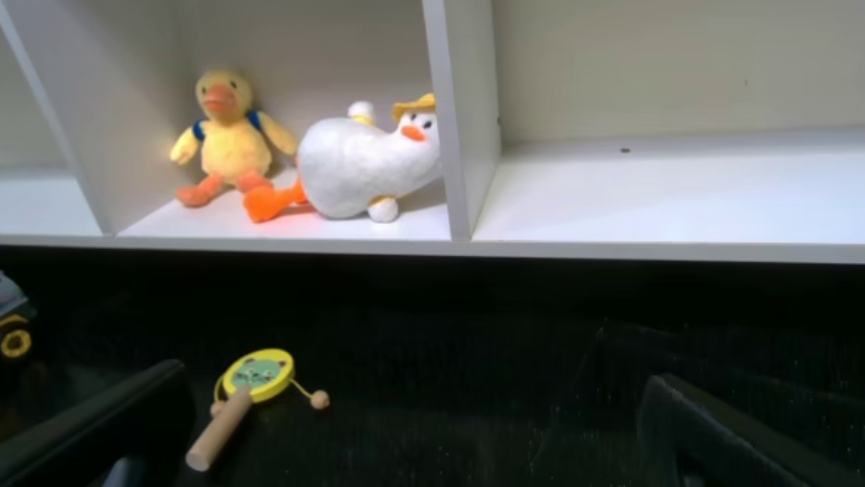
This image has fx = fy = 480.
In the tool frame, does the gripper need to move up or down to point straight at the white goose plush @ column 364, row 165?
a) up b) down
b) down
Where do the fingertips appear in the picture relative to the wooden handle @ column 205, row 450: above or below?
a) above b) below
a) above
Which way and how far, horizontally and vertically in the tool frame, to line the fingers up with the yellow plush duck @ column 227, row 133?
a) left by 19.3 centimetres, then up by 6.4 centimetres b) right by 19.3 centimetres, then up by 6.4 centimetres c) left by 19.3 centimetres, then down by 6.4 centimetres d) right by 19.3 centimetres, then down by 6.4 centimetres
c) left by 19.3 centimetres, then down by 6.4 centimetres
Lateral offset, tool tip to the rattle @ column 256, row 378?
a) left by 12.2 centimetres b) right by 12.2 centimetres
a) left by 12.2 centimetres
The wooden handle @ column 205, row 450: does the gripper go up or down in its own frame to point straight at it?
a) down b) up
a) down
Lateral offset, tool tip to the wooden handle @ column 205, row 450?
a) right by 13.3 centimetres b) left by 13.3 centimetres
b) left by 13.3 centimetres
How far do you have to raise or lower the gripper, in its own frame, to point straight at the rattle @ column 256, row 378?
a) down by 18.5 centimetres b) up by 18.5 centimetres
a) down by 18.5 centimetres
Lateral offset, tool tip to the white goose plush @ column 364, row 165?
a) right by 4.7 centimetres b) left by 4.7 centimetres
b) left by 4.7 centimetres
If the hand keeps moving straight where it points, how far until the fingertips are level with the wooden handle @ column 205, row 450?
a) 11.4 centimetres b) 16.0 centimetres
a) 11.4 centimetres
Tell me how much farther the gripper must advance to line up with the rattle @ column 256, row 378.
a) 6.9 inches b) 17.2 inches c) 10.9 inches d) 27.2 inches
a) 6.9 inches
